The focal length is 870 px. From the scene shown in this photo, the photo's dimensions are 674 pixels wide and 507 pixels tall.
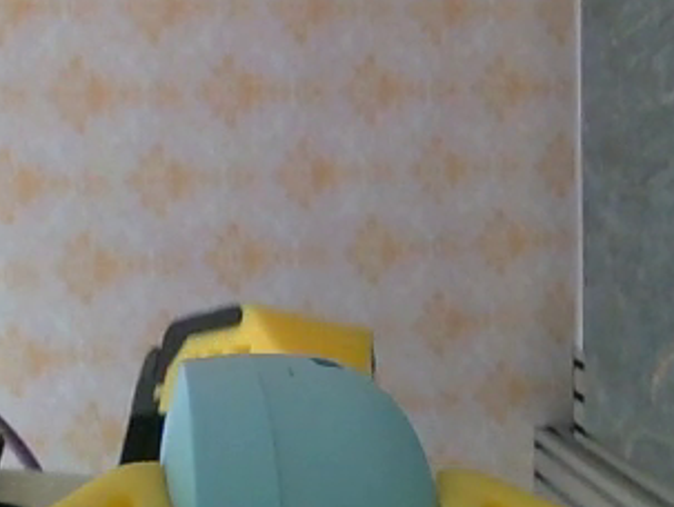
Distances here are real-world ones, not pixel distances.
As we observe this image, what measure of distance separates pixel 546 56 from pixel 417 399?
1.108 ft

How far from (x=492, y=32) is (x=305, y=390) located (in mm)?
733

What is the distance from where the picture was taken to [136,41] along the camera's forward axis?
27.61 inches

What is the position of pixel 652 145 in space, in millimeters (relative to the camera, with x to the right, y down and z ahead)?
(229, -79, 628)

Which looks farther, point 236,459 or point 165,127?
point 165,127

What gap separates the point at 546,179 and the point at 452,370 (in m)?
0.198

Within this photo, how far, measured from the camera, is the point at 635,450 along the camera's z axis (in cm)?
68.4

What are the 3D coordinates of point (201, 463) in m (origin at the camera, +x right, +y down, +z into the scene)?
(-0.013, 0.020, 0.083)

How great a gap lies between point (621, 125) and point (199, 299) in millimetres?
372

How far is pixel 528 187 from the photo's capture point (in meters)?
0.809

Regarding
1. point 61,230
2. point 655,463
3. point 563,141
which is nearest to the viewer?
point 655,463

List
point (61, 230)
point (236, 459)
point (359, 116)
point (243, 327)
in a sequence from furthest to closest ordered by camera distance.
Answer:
point (359, 116) > point (61, 230) > point (243, 327) > point (236, 459)

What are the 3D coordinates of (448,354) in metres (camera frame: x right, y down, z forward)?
(0.102, 0.092, 0.813)

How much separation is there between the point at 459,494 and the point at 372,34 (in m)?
0.699

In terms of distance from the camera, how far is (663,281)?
62.9 cm

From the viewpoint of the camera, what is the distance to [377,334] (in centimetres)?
79.3

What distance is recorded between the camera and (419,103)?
0.771 metres

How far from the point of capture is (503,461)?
2.768 feet

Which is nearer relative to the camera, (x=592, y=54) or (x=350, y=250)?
(x=592, y=54)

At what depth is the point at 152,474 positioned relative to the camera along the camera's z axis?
0.092m

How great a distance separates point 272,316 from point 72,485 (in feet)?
0.287

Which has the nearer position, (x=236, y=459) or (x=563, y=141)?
(x=236, y=459)

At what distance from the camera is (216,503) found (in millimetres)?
81
